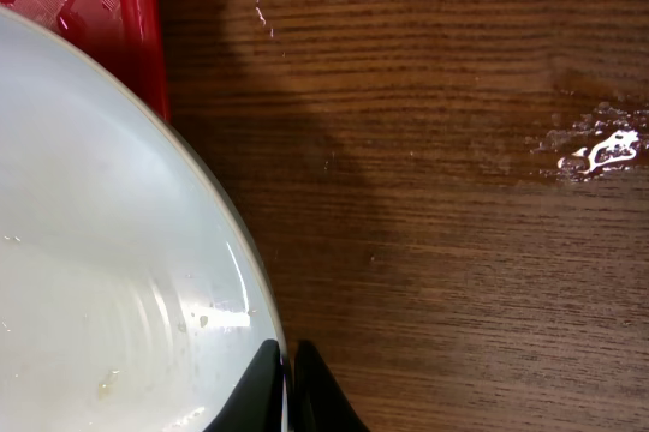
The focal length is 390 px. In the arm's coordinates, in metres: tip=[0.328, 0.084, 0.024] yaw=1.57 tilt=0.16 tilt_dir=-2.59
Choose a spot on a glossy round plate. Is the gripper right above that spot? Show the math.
Glossy round plate: at (91, 317)
Spot straight below the gripper: (296, 290)
Offset right in the image ≈ -0.062 m
Offset up in the image ≈ -0.004 m
Image right, in the arm's axes = (cos(yaw), sin(yaw)) = (cos(1.57), sin(1.57)) = (0.001, 1.000)
Image up, in the arm's axes = (-sin(yaw), cos(yaw)) = (-1.000, 0.001)
Move = offset right × image right + offset up × image up = -0.062 × (0.001, 1.000) + (-0.004) × (-1.000, 0.001) = (0.004, -0.062) m
New position = tip + move = (0.328, 0.084) + (0.004, -0.062) = (0.332, 0.022) m
Length of the move = √(0.004² + (-0.062)²) = 0.062 m
Lined up (within 0.02 m)? 0.062 ≥ 0.02, so no
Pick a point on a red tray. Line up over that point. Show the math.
Red tray: at (111, 28)
Spot straight below the gripper: (296, 290)
Offset right in the image ≈ -0.051 m
Offset up in the image ≈ 0.079 m
Image right, in the arm's axes = (cos(yaw), sin(yaw)) = (cos(1.57), sin(1.57)) = (0.001, 1.000)
Image up, in the arm's axes = (-sin(yaw), cos(yaw)) = (-1.000, 0.001)
Move = offset right × image right + offset up × image up = -0.051 × (0.001, 1.000) + 0.079 × (-1.000, 0.001) = (-0.079, -0.051) m
New position = tip + move = (0.328, 0.084) + (-0.079, -0.051) = (0.249, 0.033) m
Length of the move = √((-0.079)² + (-0.051)²) = 0.094 m
Lined up before moving (within 0.02 m)? 0.094 ≥ 0.02, so no
